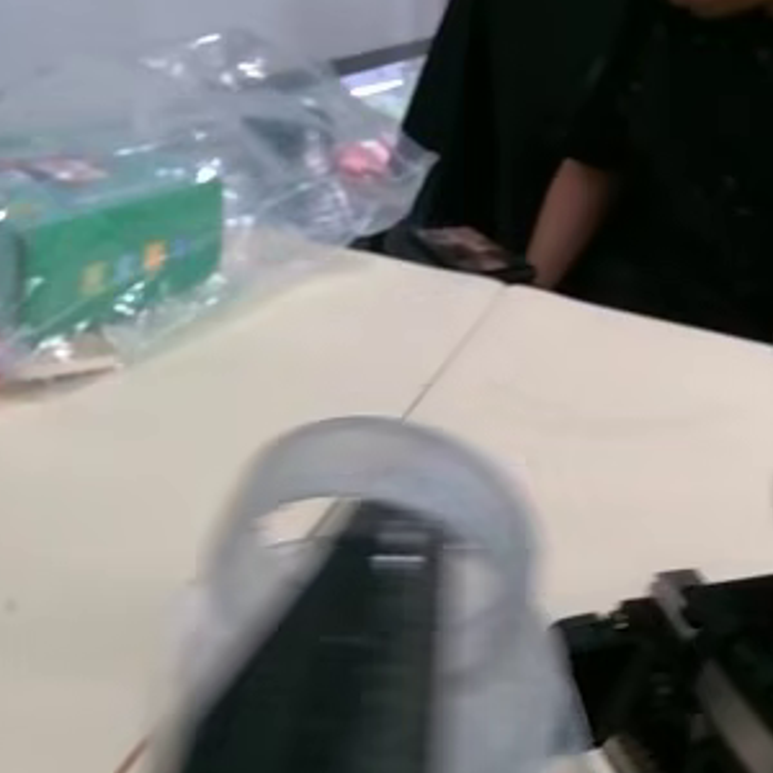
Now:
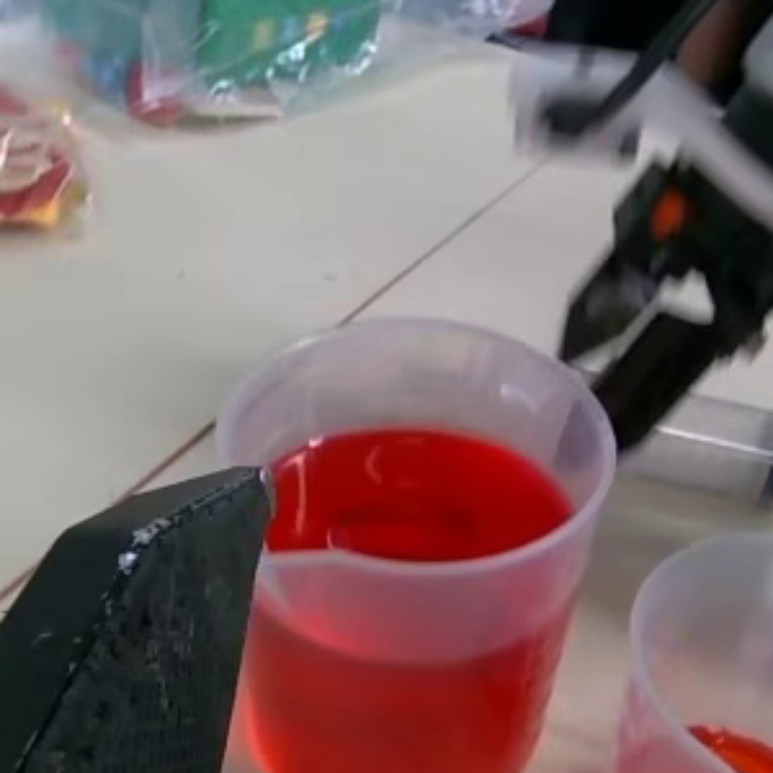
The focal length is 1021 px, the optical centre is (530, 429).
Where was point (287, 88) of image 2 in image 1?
[125, 335]
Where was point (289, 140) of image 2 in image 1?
[133, 397]
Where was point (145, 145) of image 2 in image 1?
out of view
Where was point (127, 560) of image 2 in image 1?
on the gripper
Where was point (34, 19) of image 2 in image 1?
out of view
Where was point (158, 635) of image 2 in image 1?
on the gripper
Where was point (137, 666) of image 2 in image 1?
on the gripper
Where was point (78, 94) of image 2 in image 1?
out of view
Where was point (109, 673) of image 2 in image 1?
on the gripper
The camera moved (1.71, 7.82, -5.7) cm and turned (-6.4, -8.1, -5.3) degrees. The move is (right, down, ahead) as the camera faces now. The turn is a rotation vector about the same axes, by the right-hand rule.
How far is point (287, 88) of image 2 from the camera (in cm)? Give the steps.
In image 1: (125, 335)
Lens distortion: small
Without the rotation = (125, 335) rotated by (6.4, 8.1, 5.3) degrees = (294, 195)
Parallax in y = 195 - 88 = 107 px
Pixels from centre = 195 - 429 = -234 px
Depth = (focal length * move down - pixels from centre * move ahead) / parallax = (1021 * 7.82 - (-234) * (-5.7)) / 107 = (7984.22 - 1333.8) / 107 = 6650.42 / 107 = 62.2 cm
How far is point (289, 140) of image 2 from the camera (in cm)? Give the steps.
In image 1: (133, 397)
Lens distortion: small
Without the rotation = (133, 397) rotated by (6.4, 8.1, 5.3) degrees = (298, 257)
Parallax in y = 257 - 140 = 117 px
Pixels from centre = 257 - 429 = -172 px
Depth = (focal length * move down - pixels from centre * move ahead) / parallax = (1021 * 7.82 - (-172) * (-5.7)) / 117 = (7984.22 - 980.4) / 117 = 7003.82 / 117 = 59.9 cm
